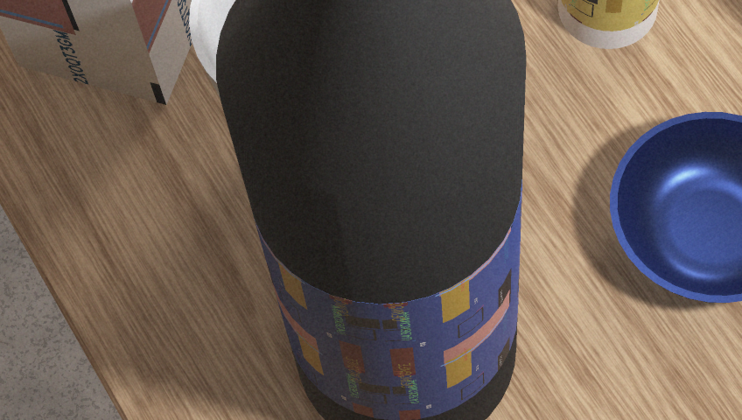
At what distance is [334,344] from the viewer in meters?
0.610

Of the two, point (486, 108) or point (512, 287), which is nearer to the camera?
point (486, 108)

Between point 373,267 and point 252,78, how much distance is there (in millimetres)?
77

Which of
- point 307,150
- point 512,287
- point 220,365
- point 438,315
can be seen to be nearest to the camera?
point 307,150

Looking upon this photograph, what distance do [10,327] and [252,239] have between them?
1.012m

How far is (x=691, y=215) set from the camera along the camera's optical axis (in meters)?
0.735

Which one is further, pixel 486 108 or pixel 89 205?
pixel 89 205

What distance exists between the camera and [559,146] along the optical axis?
75.6 cm

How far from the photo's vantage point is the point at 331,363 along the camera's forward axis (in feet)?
2.071

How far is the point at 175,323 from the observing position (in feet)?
2.406

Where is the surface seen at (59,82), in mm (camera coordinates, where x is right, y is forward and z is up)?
(-135, 784, 55)

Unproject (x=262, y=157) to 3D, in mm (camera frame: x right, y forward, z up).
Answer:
(-30, 500, 15)

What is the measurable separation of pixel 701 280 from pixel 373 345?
0.591 ft

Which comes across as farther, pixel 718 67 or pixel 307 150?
pixel 718 67

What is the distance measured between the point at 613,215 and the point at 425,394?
4.78 inches

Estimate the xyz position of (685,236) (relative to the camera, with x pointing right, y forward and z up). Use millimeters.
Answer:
(127, 731, -11)

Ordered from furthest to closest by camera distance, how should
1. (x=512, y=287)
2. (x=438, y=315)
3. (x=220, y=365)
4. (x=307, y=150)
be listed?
(x=220, y=365), (x=512, y=287), (x=438, y=315), (x=307, y=150)

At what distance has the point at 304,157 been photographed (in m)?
0.491

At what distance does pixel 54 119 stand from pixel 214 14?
0.421 feet

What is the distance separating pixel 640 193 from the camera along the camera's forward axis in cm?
73.4

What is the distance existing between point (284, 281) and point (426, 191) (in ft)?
0.343

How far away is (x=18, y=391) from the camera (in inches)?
66.28

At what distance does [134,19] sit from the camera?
28.02 inches
